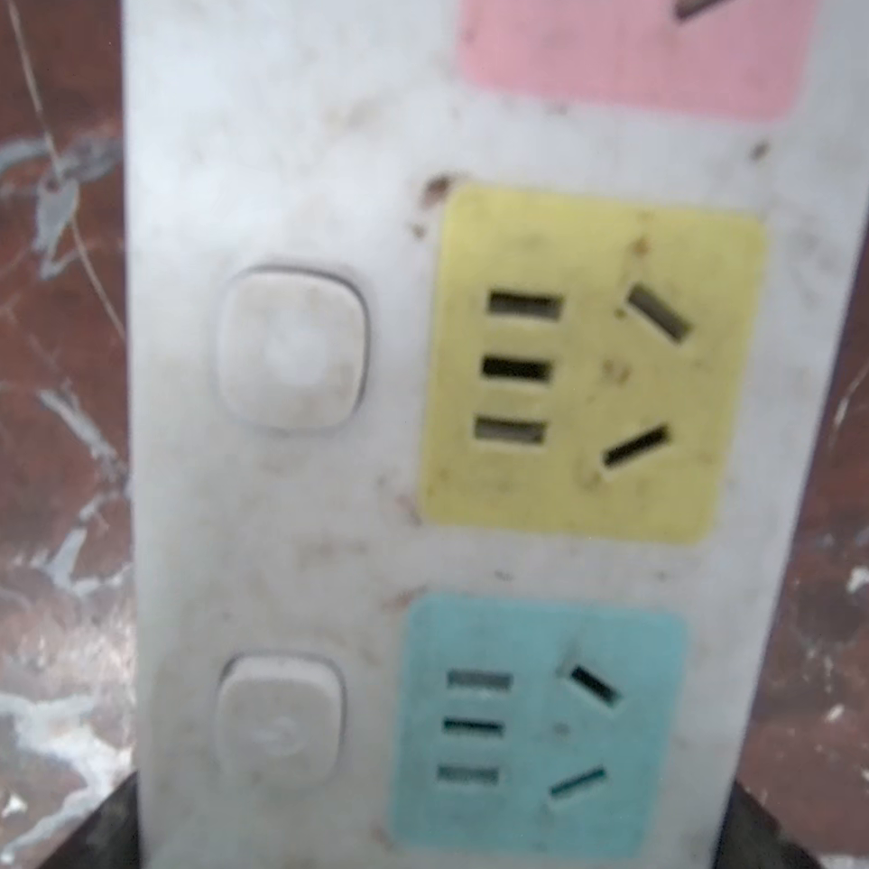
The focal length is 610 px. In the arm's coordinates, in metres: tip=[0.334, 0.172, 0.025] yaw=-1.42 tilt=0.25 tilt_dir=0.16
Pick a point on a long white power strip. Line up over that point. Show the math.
Long white power strip: at (509, 140)
Going straight down, the gripper lands at: (410, 799)
Error right in the image ≈ 0.010 m
Error up in the image ≈ 0.084 m
Image right, in the arm's axes = (cos(yaw), sin(yaw)) = (cos(-1.42), sin(-1.42)) = (0.150, -0.989)
Image up, in the arm's axes = (-sin(yaw), cos(yaw)) = (0.989, 0.150)
Move = error right × image right + error up × image up = 0.010 × (0.150, -0.989) + 0.084 × (0.989, 0.150) = (0.085, 0.003) m
New position = tip + move = (0.334, 0.172) + (0.085, 0.003) = (0.419, 0.175) m
Length of the move = √(0.085² + 0.003²) = 0.085 m
Lined up before the move (within 0.02 m)? 0.085 ≥ 0.02, so no
